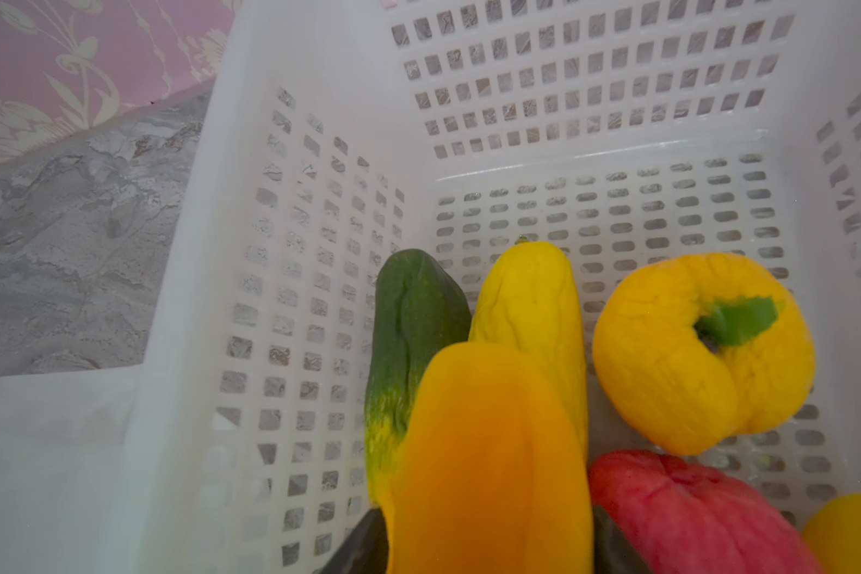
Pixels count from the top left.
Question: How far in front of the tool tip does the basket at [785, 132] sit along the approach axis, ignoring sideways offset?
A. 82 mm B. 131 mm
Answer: B.

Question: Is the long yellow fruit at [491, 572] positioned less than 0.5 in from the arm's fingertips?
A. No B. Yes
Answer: A.

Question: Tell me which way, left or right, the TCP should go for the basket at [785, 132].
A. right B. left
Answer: A.

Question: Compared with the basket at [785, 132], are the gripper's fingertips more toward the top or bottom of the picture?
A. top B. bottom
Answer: B.

